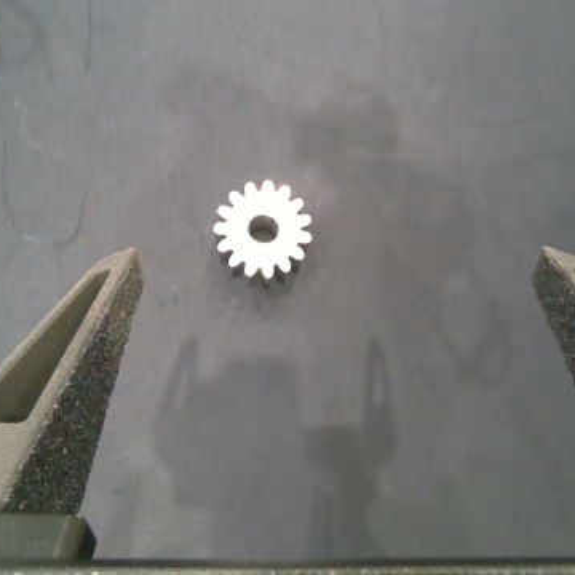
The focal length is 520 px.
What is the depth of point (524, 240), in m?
0.31
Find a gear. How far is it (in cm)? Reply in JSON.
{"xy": [262, 224], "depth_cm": 27.5}
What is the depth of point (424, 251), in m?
0.30
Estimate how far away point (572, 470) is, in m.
0.29
